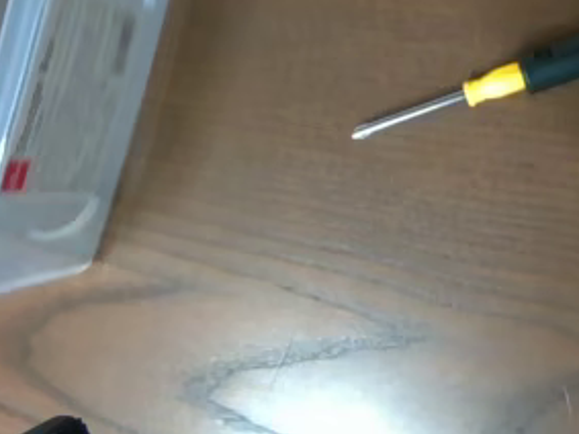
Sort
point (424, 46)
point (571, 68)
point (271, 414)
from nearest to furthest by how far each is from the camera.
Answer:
point (571, 68) < point (424, 46) < point (271, 414)

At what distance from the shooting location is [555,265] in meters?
0.258

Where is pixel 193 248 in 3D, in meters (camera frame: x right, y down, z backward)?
(-0.042, 0.014, -0.309)

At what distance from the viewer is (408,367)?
0.278 metres

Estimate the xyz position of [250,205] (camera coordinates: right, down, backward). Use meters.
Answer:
(-0.016, -0.005, -0.300)

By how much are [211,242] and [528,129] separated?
5.78 inches

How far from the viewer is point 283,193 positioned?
29.5 cm

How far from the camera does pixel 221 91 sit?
30.4cm

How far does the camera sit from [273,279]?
0.976ft

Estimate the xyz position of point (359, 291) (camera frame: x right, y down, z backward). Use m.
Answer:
(0.030, 0.032, -0.285)

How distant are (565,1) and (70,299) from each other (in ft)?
0.847

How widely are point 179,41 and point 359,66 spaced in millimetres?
84

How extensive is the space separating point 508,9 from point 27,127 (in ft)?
0.610

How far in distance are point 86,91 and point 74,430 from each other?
0.190 m

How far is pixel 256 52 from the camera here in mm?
299

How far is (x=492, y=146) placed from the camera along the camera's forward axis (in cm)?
26.6

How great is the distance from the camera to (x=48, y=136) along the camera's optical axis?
24.9cm

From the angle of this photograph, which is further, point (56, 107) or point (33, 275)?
point (33, 275)

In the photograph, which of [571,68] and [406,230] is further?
[406,230]

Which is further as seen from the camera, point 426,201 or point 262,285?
point 262,285

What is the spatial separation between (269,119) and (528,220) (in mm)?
120

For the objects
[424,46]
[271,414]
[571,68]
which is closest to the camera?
[571,68]

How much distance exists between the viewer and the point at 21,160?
0.777 feet
